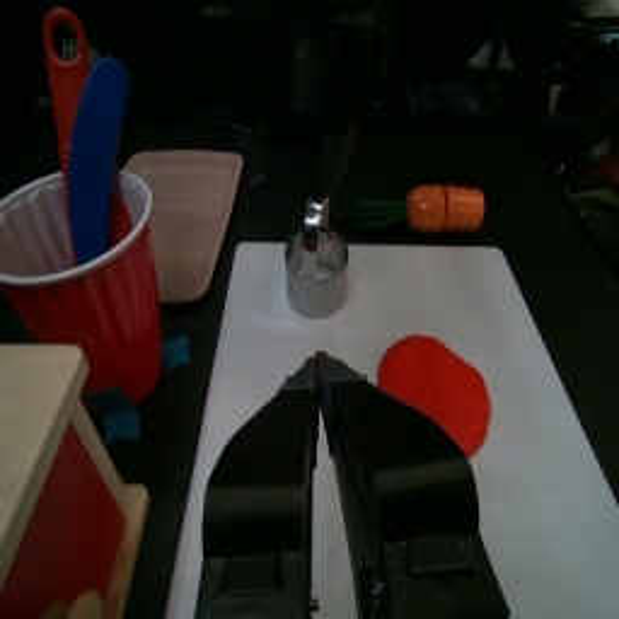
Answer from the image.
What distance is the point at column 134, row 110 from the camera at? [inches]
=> Roughly 22.1 inches
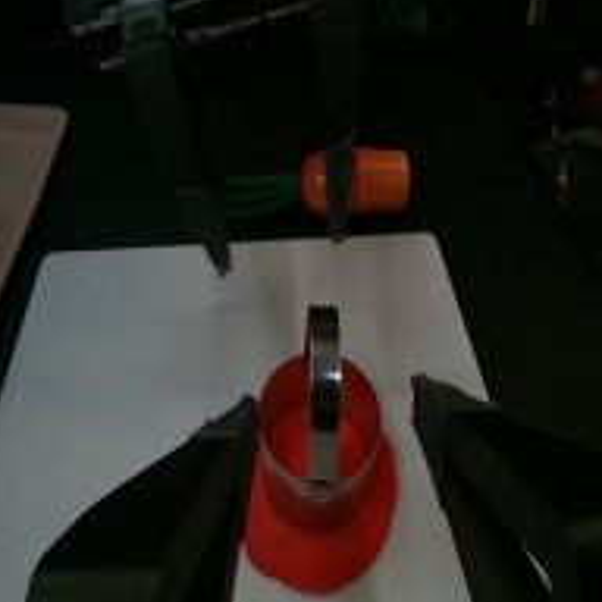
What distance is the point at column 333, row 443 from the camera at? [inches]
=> Roughly 7.2 inches
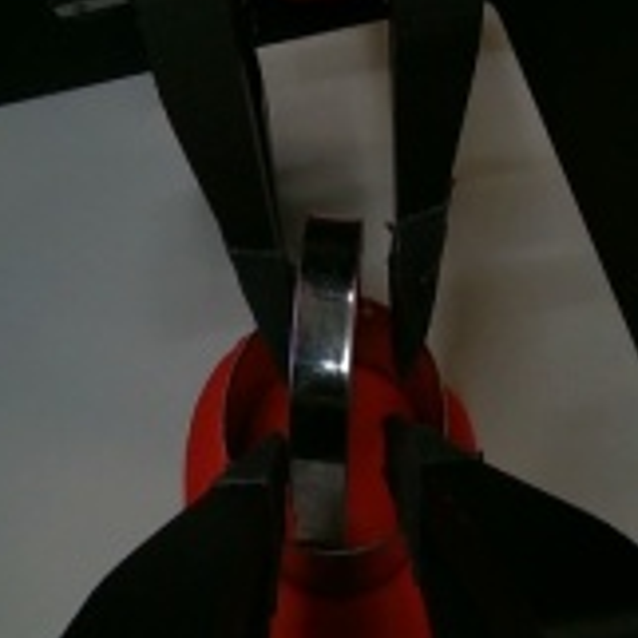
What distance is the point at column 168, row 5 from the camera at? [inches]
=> Roughly 5.2 inches
